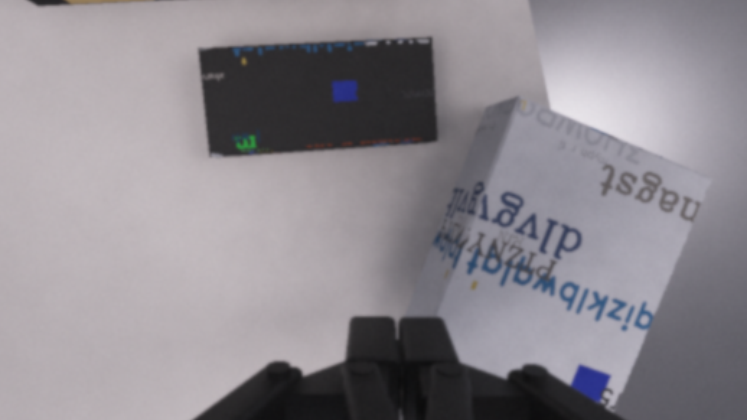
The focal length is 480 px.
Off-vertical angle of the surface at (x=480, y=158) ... 0°
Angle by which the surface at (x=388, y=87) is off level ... 0°
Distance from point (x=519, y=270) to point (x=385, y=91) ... 6.1 cm
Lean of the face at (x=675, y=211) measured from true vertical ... 90°
